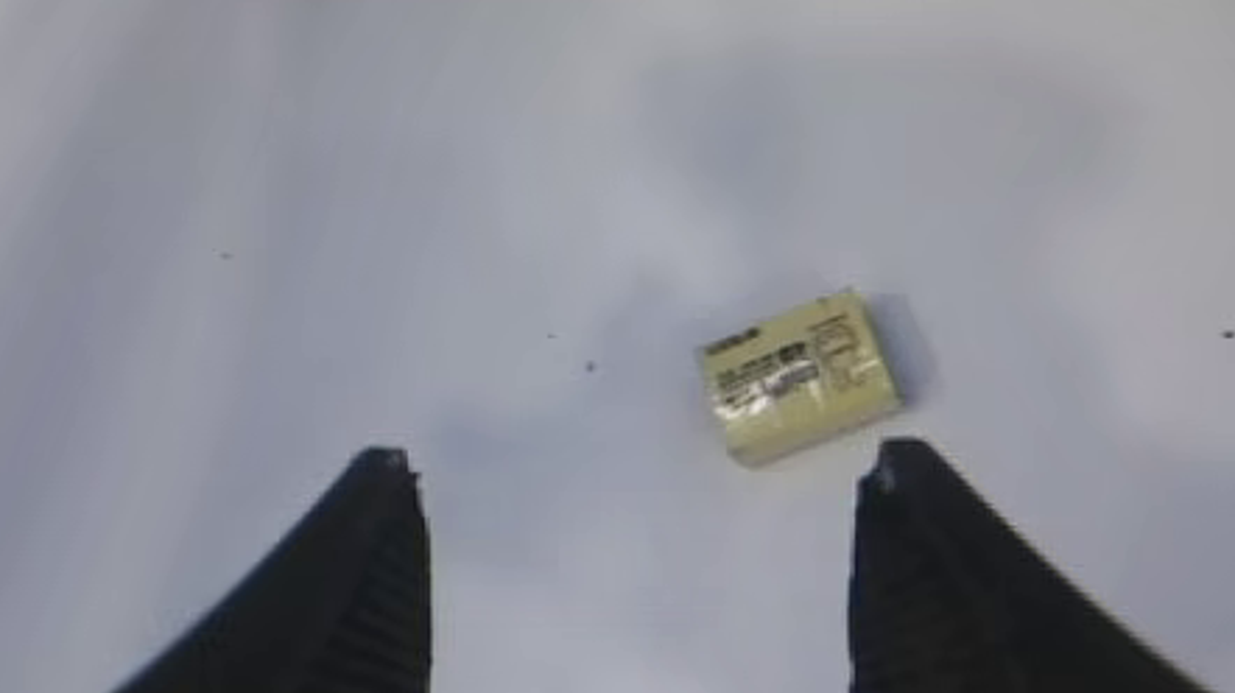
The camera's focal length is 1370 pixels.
The eraser measures 33 mm across.
